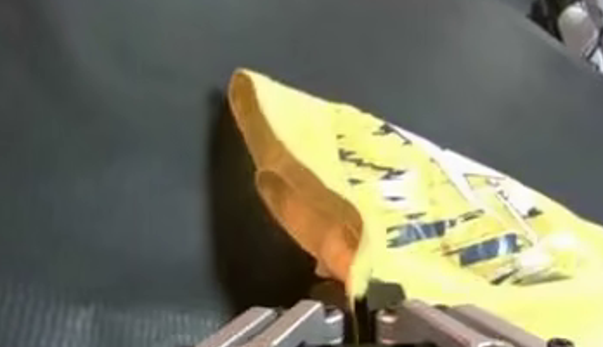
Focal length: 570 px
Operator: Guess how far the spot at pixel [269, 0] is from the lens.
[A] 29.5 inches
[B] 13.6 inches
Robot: B
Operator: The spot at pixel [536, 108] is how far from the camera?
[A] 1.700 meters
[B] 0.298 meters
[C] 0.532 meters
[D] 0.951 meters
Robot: C
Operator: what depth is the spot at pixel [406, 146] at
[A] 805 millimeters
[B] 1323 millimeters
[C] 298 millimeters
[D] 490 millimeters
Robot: C
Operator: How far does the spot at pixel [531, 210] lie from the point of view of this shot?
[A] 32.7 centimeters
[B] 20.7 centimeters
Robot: A
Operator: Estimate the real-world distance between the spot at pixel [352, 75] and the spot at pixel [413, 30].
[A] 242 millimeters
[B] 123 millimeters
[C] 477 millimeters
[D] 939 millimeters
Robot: B
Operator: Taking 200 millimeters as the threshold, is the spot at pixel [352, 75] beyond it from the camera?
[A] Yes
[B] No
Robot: A
